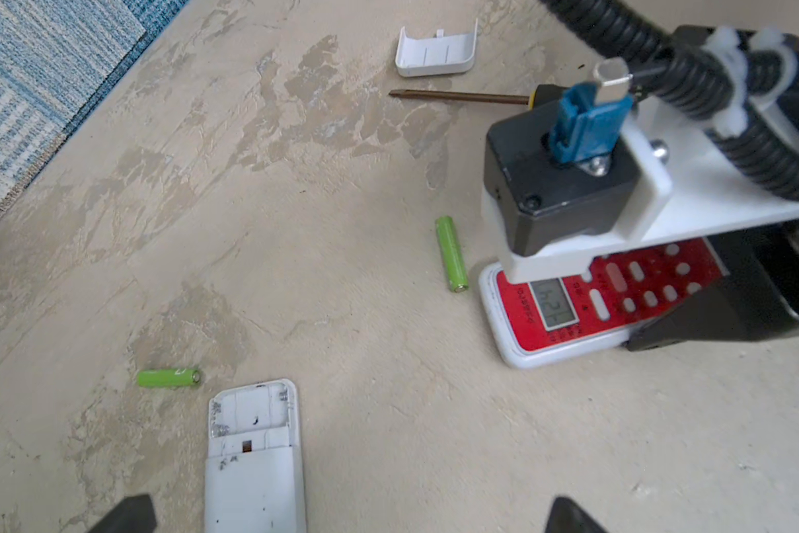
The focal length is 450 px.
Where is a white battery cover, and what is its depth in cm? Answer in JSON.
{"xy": [437, 49], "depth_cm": 32.4}
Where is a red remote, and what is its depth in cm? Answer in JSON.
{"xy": [580, 303], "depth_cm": 22.1}
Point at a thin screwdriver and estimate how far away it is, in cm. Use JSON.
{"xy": [463, 97], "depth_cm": 29.6}
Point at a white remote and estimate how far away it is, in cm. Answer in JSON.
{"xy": [255, 524], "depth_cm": 22.6}
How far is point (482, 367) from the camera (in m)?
0.237
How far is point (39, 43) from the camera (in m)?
0.412
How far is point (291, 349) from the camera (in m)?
0.276
